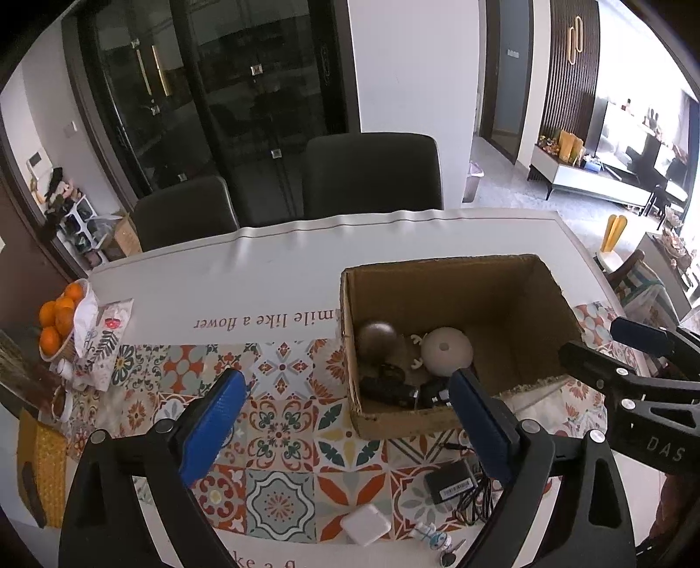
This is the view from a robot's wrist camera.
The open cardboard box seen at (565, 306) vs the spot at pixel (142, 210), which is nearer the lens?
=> the open cardboard box seen at (565, 306)
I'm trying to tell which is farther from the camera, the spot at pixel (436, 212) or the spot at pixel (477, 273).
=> the spot at pixel (436, 212)
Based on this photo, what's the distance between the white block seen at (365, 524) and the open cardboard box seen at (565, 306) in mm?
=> about 315 millimeters
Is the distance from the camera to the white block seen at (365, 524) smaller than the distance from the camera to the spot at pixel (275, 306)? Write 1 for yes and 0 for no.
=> 1
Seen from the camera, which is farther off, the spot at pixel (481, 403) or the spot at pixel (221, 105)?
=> the spot at pixel (221, 105)
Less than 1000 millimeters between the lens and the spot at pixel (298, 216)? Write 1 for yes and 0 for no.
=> 0
